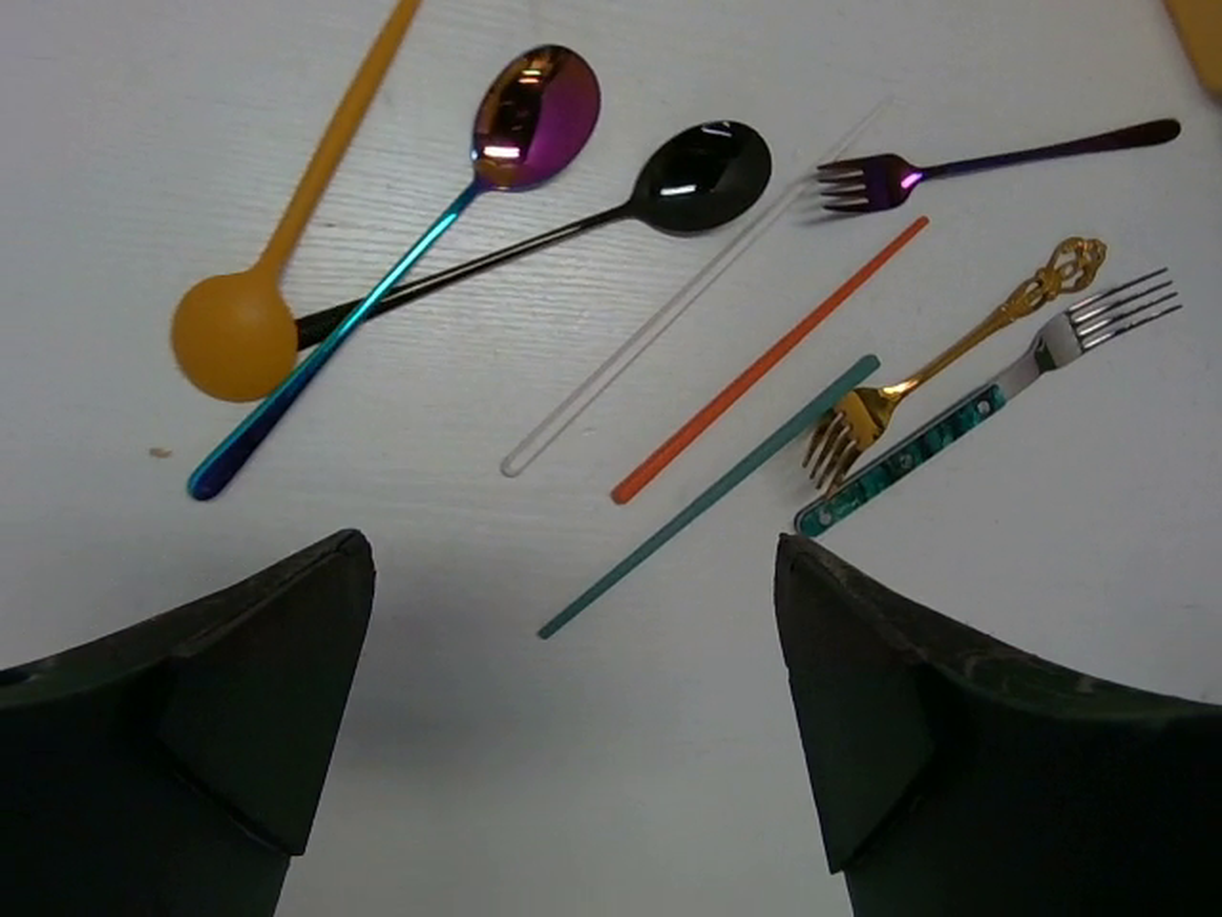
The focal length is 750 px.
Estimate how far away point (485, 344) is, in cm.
29.1
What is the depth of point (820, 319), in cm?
32.4
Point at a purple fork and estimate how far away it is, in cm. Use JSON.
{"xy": [871, 182], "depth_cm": 32.4}
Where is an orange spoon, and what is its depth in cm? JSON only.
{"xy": [231, 319], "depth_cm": 25.5}
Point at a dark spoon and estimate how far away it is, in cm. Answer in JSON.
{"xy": [707, 176], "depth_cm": 28.6}
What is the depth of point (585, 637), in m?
0.31
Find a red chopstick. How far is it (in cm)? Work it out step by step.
Pixel: (778, 352)
Edges: (615, 501), (922, 216)
Span in the image = sqrt((922 - 615)^2 + (501 - 216)^2) = 419 px
Actual span ≈ 18.9 cm
Depth = focal length * actual span / span in the image = 750 * 18.9 / 419 = 33.8 cm
